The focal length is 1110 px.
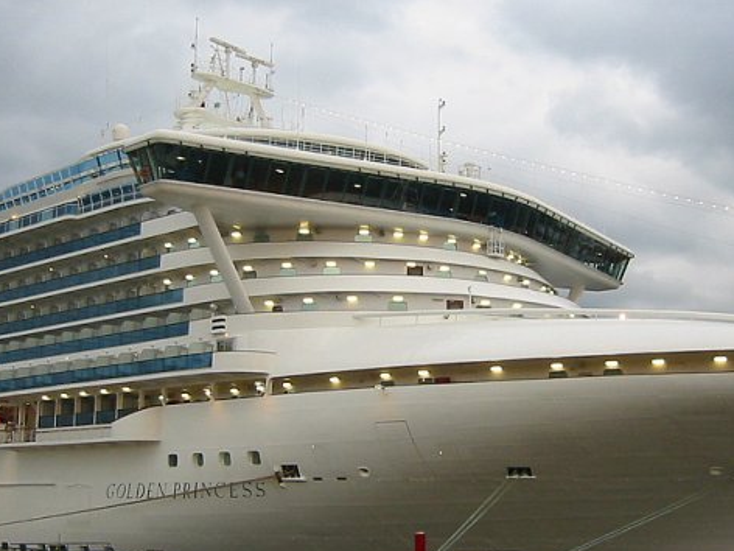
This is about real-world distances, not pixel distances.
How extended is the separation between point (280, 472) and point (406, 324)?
12.2 ft

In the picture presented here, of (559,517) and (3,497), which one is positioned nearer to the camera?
(559,517)

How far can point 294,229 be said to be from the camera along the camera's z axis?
995 inches

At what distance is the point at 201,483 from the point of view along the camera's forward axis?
2270 cm

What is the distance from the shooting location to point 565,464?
18.1m

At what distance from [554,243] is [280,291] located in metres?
7.56

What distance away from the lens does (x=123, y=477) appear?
24.9 metres

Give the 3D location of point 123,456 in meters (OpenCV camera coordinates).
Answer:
(-5.43, 4.05, 25.01)

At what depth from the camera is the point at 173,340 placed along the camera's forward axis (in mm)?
25075

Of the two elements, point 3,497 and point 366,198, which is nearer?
point 366,198

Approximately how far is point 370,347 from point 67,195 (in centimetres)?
1643

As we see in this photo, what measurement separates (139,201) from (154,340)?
4804mm

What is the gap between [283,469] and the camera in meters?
21.0

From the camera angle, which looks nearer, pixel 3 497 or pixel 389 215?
pixel 389 215

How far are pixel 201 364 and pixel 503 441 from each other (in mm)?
7377

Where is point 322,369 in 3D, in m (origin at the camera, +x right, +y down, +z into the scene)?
(-0.83, 1.77, 20.84)

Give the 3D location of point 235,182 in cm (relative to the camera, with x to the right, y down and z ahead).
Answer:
(-278, -196, 2390)

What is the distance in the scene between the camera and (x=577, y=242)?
2869cm

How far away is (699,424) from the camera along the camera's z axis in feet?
55.5

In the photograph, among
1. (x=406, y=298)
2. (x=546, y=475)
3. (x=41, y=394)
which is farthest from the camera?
(x=41, y=394)

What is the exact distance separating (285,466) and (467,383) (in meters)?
4.40

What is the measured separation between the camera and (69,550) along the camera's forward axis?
1044 inches

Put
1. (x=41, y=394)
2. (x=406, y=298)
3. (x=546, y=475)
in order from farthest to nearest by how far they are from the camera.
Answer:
(x=41, y=394), (x=406, y=298), (x=546, y=475)
